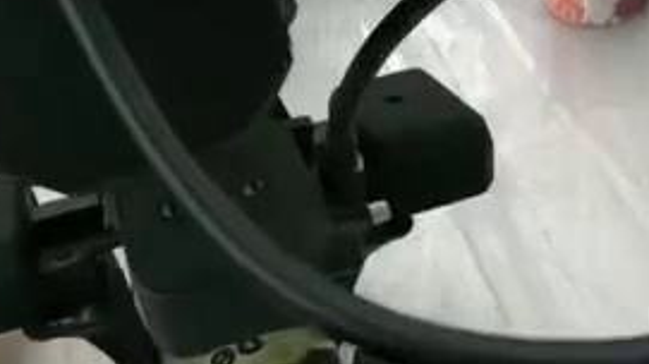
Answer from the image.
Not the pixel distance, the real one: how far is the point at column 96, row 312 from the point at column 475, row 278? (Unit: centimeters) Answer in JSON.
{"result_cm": 16.8}

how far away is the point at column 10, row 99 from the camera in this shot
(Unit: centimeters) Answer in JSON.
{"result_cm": 12.5}

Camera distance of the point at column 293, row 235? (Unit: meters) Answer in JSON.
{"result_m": 0.171}

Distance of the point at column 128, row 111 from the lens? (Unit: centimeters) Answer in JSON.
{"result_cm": 11.5}

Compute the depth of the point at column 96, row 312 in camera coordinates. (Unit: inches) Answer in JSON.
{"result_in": 9.2}

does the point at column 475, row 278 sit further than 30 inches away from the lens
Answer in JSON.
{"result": false}

